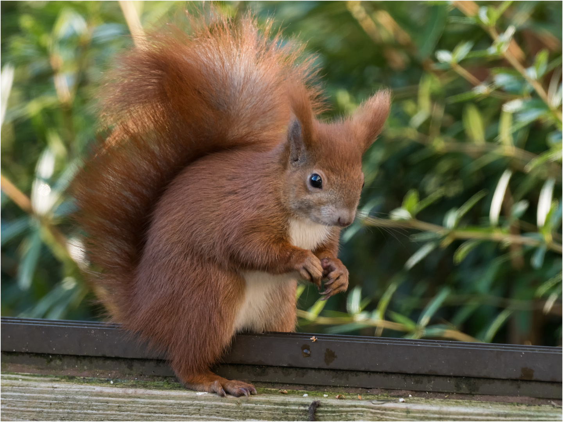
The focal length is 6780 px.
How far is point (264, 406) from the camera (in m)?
3.68
